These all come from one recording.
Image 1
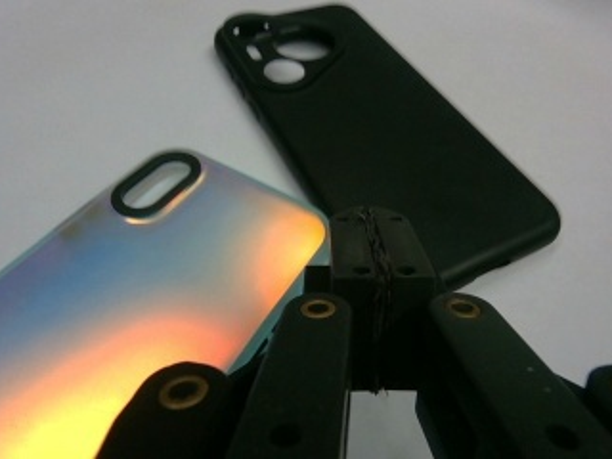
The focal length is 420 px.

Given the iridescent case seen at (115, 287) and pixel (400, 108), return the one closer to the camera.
the iridescent case seen at (115, 287)

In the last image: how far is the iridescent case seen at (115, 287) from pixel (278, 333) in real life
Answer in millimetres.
82 millimetres

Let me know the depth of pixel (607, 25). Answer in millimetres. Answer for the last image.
237 millimetres

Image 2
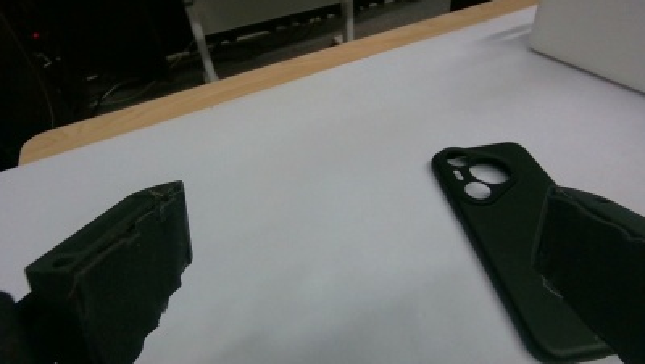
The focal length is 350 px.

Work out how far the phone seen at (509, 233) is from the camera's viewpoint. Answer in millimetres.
216 millimetres

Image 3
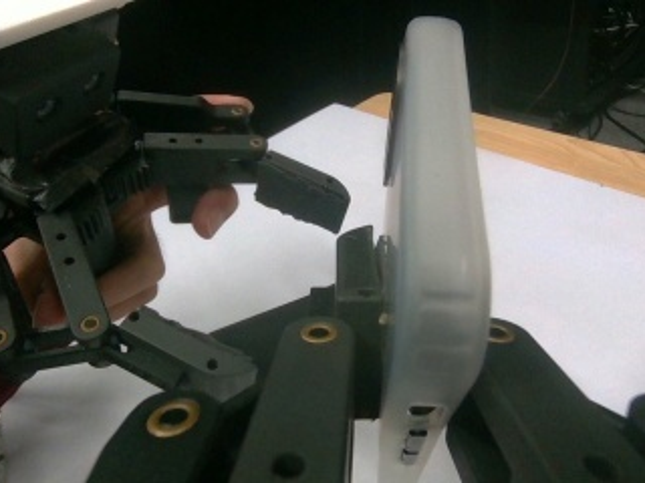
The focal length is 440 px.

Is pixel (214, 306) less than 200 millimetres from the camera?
no

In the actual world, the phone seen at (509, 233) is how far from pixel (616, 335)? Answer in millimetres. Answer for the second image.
158 millimetres

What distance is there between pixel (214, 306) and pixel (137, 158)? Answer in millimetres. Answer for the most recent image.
233 millimetres

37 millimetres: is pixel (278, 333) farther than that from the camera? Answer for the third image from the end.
yes

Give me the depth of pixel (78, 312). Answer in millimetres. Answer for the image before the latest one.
56 millimetres

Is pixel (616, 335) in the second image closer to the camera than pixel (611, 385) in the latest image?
yes

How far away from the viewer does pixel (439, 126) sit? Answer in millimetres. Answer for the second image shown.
318 millimetres

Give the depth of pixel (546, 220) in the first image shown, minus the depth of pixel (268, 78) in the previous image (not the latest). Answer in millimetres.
-316 millimetres

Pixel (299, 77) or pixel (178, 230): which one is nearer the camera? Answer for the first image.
pixel (178, 230)

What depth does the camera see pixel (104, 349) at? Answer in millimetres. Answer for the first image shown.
117 millimetres

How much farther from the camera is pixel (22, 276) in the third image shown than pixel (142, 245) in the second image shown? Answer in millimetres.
87 millimetres

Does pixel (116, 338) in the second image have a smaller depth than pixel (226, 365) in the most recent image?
yes

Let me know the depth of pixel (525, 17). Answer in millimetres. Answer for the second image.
496 millimetres

